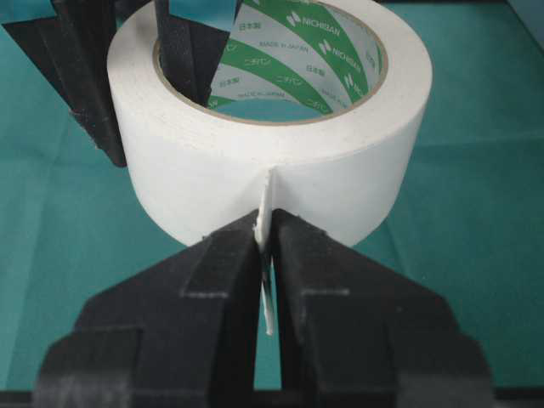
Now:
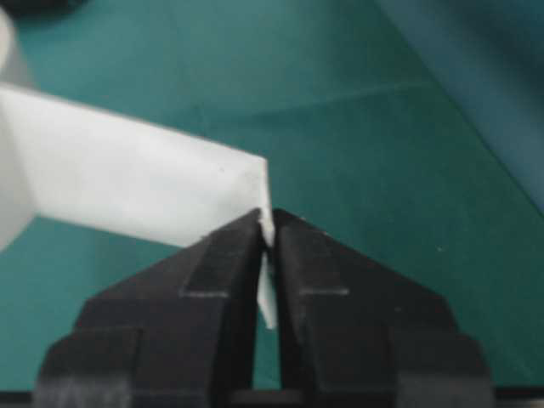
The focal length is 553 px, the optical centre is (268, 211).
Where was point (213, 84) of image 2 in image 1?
hidden
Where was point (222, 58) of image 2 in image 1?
hidden
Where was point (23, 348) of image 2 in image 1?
hidden
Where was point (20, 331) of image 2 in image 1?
hidden
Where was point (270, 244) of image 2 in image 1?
moved
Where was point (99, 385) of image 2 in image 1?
on the gripper
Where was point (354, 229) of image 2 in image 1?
[527, 282]
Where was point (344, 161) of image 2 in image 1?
[517, 209]
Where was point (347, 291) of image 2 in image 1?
on the gripper
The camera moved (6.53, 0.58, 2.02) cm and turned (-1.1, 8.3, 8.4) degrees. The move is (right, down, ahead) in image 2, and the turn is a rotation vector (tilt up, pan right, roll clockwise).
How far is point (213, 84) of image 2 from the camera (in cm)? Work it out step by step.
Same point in image 1: hidden, so can't triangulate
Depth ≈ 48.0 cm
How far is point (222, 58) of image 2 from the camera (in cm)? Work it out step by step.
Same point in image 1: hidden, so can't triangulate
Depth ≈ 50.7 cm
